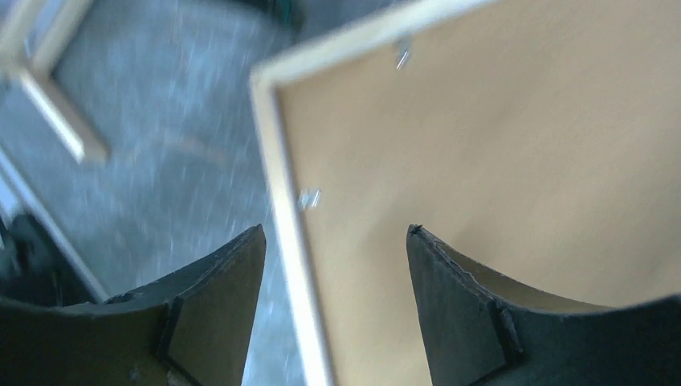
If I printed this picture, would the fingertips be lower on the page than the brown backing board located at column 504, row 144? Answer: Yes
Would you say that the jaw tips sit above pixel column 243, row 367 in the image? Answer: Yes
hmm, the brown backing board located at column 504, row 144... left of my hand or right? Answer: Right
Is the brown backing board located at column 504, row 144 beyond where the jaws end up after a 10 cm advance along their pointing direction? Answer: No
